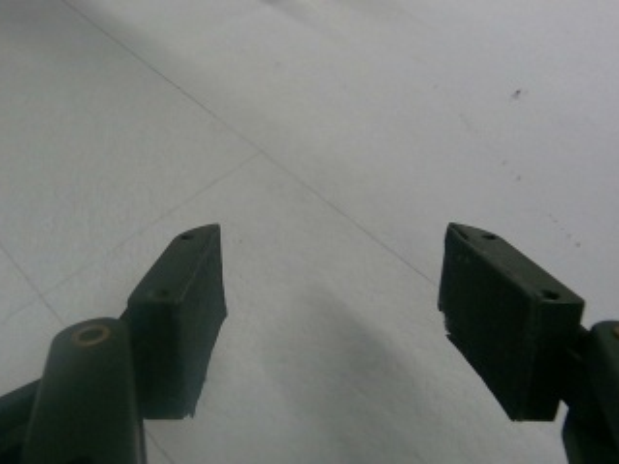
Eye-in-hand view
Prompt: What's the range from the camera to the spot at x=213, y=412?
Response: 11.3 cm

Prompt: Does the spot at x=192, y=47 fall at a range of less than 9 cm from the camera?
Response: no

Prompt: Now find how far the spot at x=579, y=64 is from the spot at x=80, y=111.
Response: 26.0 cm

